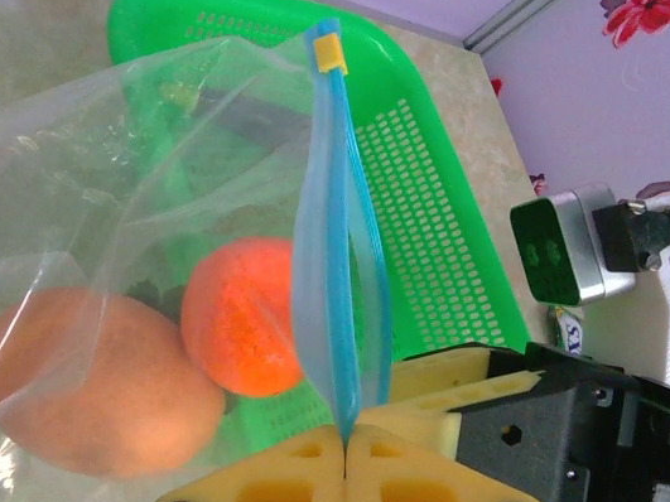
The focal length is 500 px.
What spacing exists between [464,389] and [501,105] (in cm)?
74.1

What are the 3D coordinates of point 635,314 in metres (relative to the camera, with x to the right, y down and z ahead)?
(0.106, 0.022, 0.172)

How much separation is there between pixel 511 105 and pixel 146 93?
2.193ft

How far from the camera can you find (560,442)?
136mm

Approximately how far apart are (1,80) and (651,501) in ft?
1.257

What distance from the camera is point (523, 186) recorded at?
715 millimetres

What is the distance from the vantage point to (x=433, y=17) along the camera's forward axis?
71.1cm

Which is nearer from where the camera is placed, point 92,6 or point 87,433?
point 87,433

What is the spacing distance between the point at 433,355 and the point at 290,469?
146 mm

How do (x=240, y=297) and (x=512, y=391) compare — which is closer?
(x=512, y=391)

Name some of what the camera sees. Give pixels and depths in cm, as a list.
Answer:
- zipper (337, 280): 9.3 cm
- printed packet (567, 334): 60.8 cm

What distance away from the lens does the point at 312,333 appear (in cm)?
9.3

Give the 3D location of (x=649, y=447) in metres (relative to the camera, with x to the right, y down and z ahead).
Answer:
(0.092, 0.057, 0.141)

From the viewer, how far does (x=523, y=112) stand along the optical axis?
781mm

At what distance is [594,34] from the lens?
2.281 ft

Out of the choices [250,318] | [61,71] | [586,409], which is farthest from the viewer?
[61,71]

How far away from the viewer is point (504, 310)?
406 millimetres

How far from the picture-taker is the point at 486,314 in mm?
412
